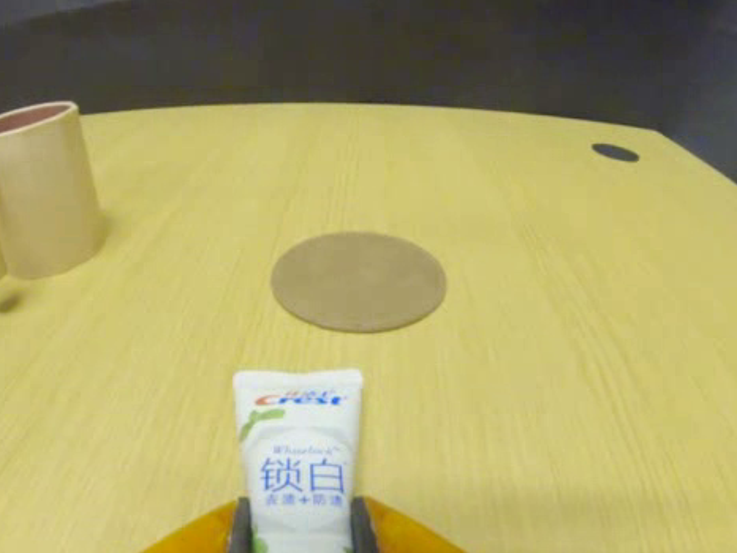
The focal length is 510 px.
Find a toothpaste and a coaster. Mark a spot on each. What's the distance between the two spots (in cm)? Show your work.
Toothpaste: at (298, 496), depth ≈ 12.9 cm
Coaster: at (358, 282), depth ≈ 26.1 cm
Offset across the image ≈ 7.4 cm
Depth offset = 26.1 − 12.9 = 13.2 cm
Total distance = √(offset across the image² + depth offset²) = √(7.4² + 13.2²) = 15.1 cm
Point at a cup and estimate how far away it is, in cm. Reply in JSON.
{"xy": [37, 188], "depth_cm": 23.4}
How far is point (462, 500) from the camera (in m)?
0.152
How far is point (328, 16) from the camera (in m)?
0.512
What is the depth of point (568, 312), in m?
0.236
